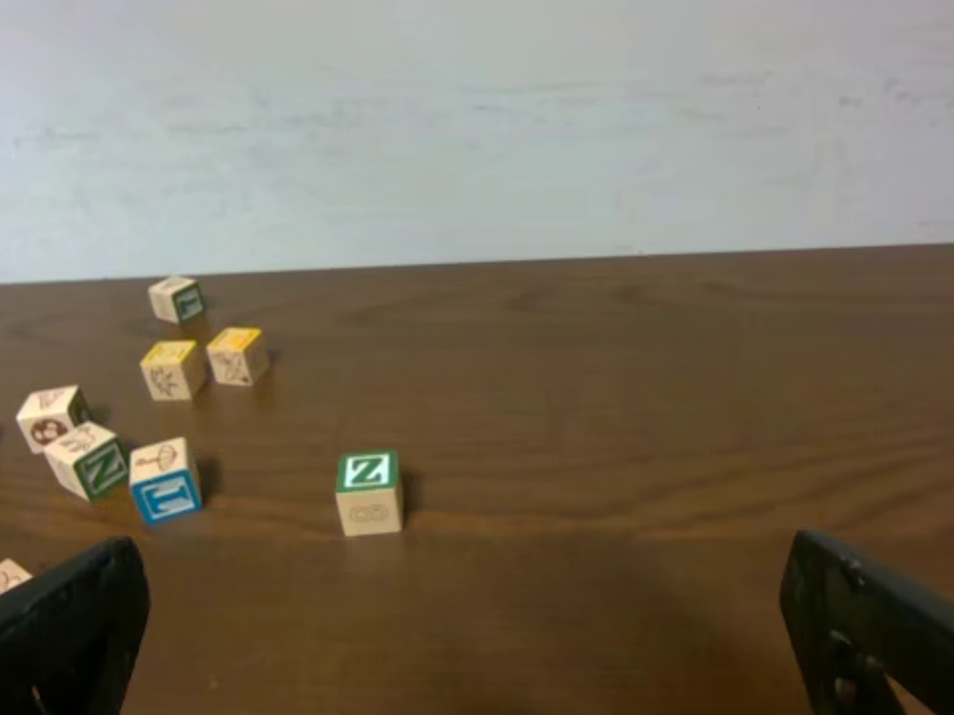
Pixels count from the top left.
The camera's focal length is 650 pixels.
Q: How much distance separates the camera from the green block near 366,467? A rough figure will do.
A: 33 centimeters.
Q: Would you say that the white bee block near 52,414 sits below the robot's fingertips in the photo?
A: No.
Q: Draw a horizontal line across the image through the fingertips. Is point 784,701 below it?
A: Yes.
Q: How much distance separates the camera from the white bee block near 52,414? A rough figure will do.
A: 40 centimeters.
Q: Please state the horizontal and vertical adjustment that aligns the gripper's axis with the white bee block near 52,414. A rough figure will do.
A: Left: 25 centimeters, down: 13 centimeters.
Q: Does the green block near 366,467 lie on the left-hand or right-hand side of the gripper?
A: Left.
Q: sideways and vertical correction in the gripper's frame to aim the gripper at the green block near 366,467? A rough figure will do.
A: Left: 4 centimeters, down: 12 centimeters.
